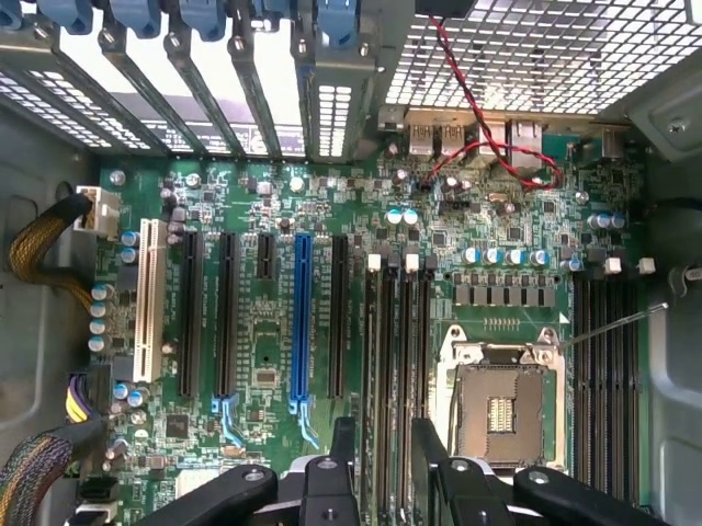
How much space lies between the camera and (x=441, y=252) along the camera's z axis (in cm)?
25.2

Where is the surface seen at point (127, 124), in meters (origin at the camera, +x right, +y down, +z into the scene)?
(-0.103, -0.067, 0.198)

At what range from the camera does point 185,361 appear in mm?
233

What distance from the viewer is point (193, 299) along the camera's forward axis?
235mm

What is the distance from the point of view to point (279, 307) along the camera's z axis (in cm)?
24.5

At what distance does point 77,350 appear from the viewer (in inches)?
9.05

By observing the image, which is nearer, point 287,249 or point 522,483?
point 522,483

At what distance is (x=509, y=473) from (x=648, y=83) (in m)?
0.21

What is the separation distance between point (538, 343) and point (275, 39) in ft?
0.69

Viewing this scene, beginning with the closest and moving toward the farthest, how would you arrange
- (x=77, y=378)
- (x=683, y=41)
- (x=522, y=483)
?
(x=522, y=483), (x=683, y=41), (x=77, y=378)

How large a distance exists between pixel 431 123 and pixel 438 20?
0.338 ft

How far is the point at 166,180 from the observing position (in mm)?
244

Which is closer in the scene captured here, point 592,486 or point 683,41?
point 683,41

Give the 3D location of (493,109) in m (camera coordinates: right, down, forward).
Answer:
(0.073, -0.081, 0.219)

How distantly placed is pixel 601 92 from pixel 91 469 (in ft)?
1.03

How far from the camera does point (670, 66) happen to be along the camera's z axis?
0.572ft

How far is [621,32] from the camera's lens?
0.15 m

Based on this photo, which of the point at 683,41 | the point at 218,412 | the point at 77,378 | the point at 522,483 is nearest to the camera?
the point at 522,483

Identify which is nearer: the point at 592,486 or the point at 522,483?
the point at 522,483

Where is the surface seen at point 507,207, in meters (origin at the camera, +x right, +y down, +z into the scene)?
(0.089, -0.034, 0.244)

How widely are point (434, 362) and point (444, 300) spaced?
0.04 m

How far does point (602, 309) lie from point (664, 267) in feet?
0.14

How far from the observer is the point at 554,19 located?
146 millimetres
